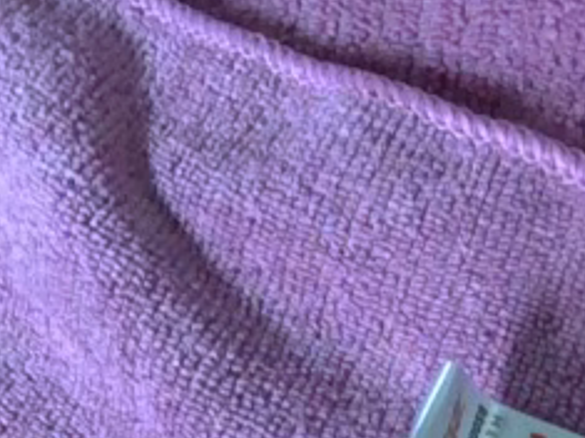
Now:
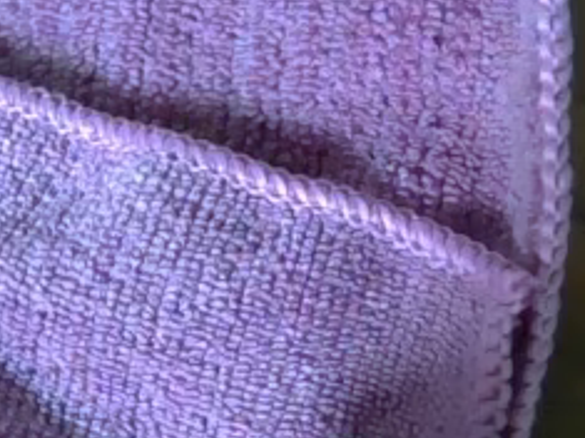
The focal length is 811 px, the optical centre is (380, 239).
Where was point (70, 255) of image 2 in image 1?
[279, 171]
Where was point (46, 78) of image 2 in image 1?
[254, 25]
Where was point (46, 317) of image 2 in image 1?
[254, 222]
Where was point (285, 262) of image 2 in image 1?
[464, 188]
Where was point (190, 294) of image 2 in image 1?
[380, 210]
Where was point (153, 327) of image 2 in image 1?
[345, 236]
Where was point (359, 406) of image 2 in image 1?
[520, 326]
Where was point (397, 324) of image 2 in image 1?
[561, 252]
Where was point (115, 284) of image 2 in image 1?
[317, 197]
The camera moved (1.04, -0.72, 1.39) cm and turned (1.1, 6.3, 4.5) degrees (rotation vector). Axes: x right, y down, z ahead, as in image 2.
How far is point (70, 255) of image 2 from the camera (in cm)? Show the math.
Same point in image 1: (279, 171)
Lens distortion: small
Without the rotation = (279, 171) rotated by (-1.1, -6.3, -4.5) degrees = (183, 197)
Disparity in x = 183 − 70 = 113 px
Pixels from centre = 183 − 380 = -197 px
Depth = (focal length × move right − pixels from centre × move ahead) / disparity = (811 × 1.04 − (-197) × 1.39) / 113 = (843.44 − (-273.83)) / 113 = 1117.27 / 113 = 9.9 cm
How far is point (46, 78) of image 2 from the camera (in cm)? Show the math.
Same point in image 1: (254, 25)
Lens distortion: small
Without the rotation = (254, 25) rotated by (-1.1, -6.3, -4.5) degrees = (145, 51)
Disparity in x = 145 − 46 = 99 px
Pixels from centre = 145 − 380 = -235 px
Depth = (focal length × move right − pixels from centre × move ahead) / disparity = (811 × 1.04 − (-235) × 1.39) / 99 = (843.44 − (-326.65)) / 99 = 1170.09 / 99 = 11.8 cm
